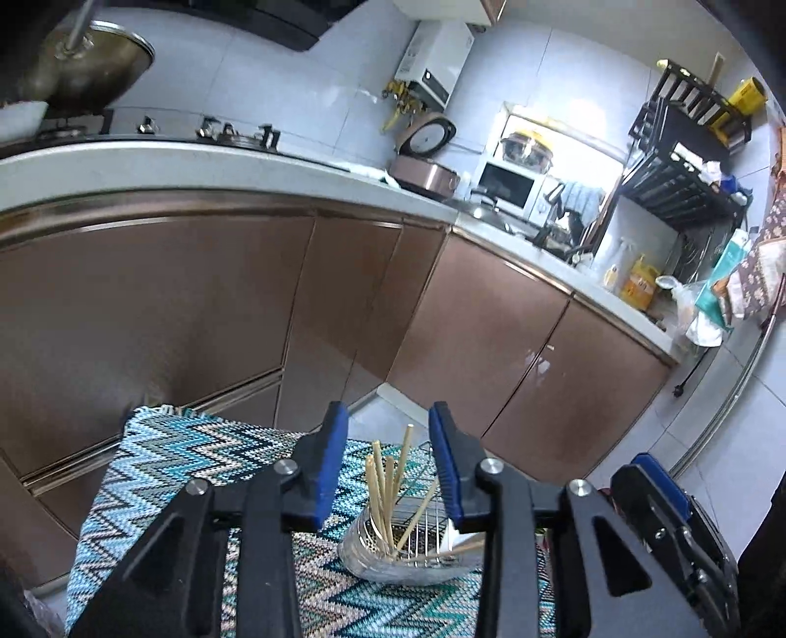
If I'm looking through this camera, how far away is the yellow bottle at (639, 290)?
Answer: The range from the camera to the yellow bottle at (639, 290) is 38.8 inches.
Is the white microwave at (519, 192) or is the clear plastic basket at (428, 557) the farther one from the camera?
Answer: Depth comparison of the white microwave at (519, 192) and the clear plastic basket at (428, 557): the farther is the white microwave.
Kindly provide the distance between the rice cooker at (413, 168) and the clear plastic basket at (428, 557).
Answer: The segment joining the rice cooker at (413, 168) and the clear plastic basket at (428, 557) has a length of 53.7 inches.
